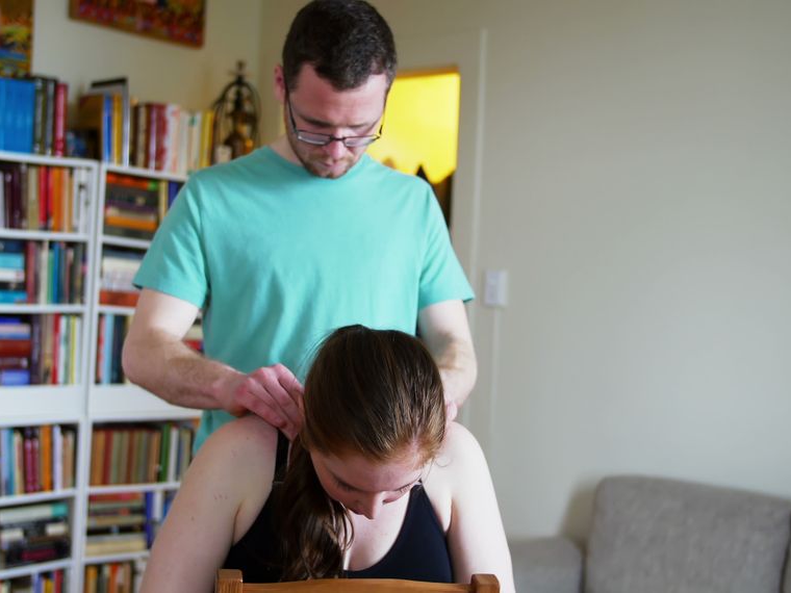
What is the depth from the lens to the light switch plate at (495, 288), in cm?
363.3
